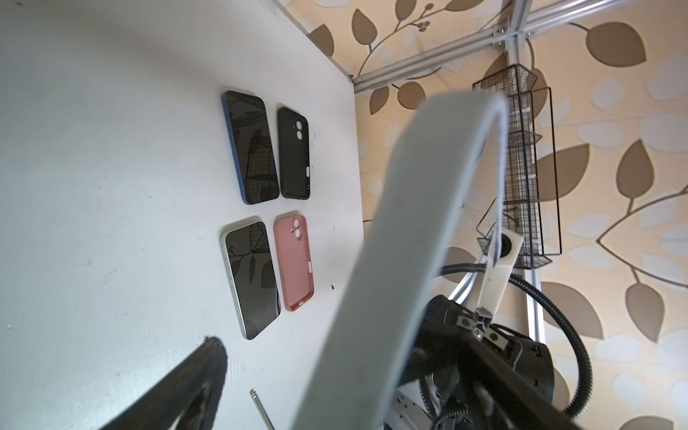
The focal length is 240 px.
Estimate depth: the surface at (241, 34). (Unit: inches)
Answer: Around 14.1 in
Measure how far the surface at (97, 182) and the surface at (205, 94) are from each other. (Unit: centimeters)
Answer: Around 15.4 cm
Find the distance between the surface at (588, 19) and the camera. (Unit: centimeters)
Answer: Around 52.1 cm
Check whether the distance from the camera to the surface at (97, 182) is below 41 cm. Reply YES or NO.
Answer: YES
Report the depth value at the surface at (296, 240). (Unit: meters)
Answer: Around 0.436 m
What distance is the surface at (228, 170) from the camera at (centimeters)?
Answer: Around 32.4 cm
